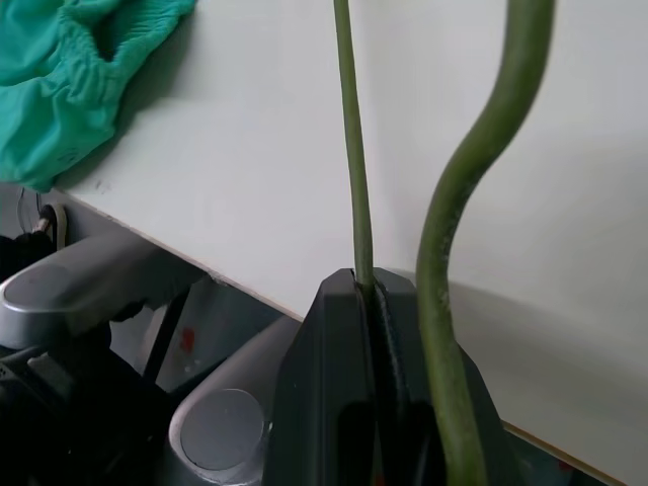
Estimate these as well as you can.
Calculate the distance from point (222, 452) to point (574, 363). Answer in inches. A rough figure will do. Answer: 9 inches
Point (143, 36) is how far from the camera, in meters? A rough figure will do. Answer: 0.16 meters
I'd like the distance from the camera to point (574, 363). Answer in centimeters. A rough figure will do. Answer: 9 centimeters
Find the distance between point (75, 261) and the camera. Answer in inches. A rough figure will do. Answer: 15 inches
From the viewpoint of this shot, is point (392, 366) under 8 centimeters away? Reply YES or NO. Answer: YES
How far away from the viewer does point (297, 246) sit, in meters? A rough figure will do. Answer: 0.13 meters
